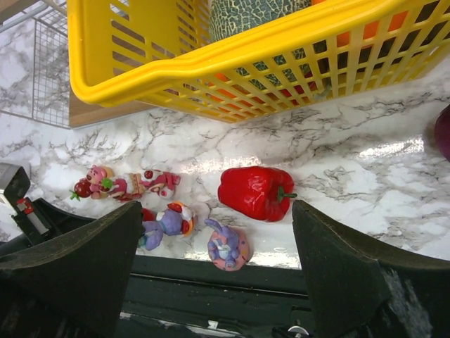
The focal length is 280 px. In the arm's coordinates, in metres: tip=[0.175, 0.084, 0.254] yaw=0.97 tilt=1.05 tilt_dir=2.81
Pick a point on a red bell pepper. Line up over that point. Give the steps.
Red bell pepper: at (258, 191)
Going straight down, the gripper lands at: (298, 204)
Gap right in the picture ≈ -0.034 m
Gap up in the picture ≈ 0.016 m
Picture right, in the arm's axes = (cos(yaw), sin(yaw)) = (cos(0.97), sin(0.97)) = (0.565, 0.825)
Picture up, in the arm's axes = (-sin(yaw), cos(yaw)) = (-0.825, 0.565)
Move = gap right × picture right + gap up × picture up = -0.034 × (0.565, 0.825) + 0.016 × (-0.825, 0.565) = (-0.032, -0.019) m
Target = tip + move = (0.175, 0.084) + (-0.032, -0.019) = (0.143, 0.065) m
Distance to move = √((-0.032)² + (-0.019)²) = 0.037 m
Lined up before moving (within 0.02 m)? 0.037 ≥ 0.02, so no
